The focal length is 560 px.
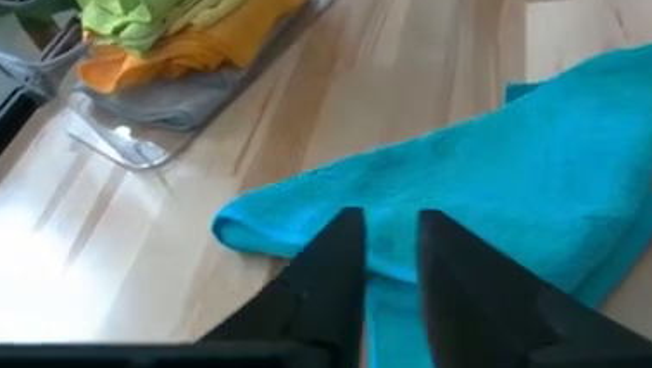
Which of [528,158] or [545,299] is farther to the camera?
[528,158]

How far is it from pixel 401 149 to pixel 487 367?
242 mm

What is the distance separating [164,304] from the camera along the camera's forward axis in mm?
316

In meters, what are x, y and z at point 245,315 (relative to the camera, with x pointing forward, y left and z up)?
(0.067, 0.009, -0.015)

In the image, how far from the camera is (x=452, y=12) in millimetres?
406

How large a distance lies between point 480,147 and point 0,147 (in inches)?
15.53

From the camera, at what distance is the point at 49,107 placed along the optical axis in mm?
497

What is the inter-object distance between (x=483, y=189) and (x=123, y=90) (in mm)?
285

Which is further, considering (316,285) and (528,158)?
(528,158)

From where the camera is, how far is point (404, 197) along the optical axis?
29.2 centimetres

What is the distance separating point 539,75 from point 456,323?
294 mm

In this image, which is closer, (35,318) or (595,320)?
(595,320)

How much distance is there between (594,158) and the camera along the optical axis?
10.33 inches

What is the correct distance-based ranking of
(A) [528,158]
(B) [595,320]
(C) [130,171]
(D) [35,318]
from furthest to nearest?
(C) [130,171] → (D) [35,318] → (A) [528,158] → (B) [595,320]

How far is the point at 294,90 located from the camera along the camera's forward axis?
404 millimetres

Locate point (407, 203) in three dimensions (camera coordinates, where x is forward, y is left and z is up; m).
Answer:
(0.288, -0.042, -0.009)

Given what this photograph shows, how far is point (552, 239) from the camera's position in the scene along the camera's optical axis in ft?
0.802

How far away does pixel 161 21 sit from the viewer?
36.7 cm

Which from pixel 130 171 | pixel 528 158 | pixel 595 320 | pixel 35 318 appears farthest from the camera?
pixel 130 171

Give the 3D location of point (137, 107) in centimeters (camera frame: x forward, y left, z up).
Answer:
(42.1, 14.1, 5.7)

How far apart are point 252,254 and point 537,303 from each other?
0.261 m

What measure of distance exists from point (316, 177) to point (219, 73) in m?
0.149

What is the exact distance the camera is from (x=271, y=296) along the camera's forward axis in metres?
0.071
